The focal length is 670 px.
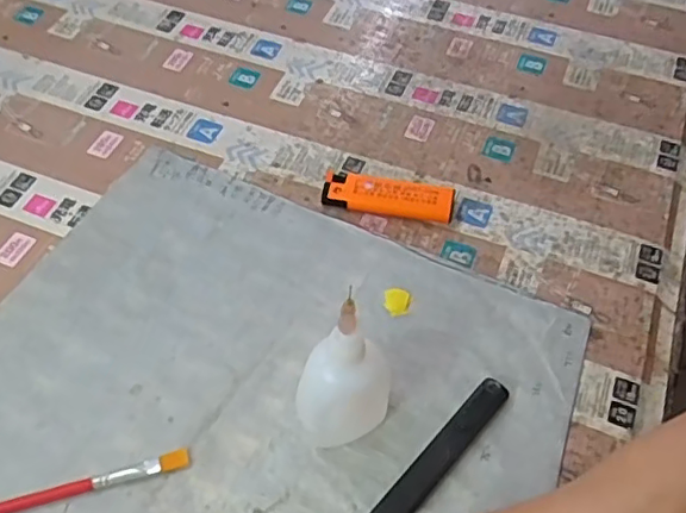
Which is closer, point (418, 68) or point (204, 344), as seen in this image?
point (204, 344)

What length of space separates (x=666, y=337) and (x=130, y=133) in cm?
35.9

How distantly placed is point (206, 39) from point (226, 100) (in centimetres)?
7.5

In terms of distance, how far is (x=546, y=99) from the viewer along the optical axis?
481mm

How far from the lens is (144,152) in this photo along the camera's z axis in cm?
44.8

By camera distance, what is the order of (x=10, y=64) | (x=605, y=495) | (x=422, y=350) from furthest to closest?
(x=10, y=64) > (x=422, y=350) > (x=605, y=495)

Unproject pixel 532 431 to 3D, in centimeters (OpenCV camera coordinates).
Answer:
(9.5, 8.7, 33.4)

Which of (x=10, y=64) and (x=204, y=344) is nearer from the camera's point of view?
(x=204, y=344)

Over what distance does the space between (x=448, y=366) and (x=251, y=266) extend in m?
0.13

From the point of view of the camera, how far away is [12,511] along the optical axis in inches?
12.03

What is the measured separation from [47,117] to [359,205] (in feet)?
0.76

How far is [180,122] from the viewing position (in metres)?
0.47

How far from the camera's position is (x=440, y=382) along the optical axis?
13.77 inches

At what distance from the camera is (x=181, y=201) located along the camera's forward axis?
423 millimetres

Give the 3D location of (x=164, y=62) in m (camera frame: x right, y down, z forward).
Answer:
(-0.133, -0.145, 0.505)

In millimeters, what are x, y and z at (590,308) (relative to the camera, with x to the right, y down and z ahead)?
(139, 29, 378)

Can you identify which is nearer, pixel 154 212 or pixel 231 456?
pixel 231 456

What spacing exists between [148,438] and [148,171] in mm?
183

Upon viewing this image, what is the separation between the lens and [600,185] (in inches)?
17.05

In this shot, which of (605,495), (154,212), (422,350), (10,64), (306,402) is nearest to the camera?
(605,495)

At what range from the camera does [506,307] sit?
378 mm

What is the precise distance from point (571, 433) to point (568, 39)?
322 millimetres

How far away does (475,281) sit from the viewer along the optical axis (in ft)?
1.27
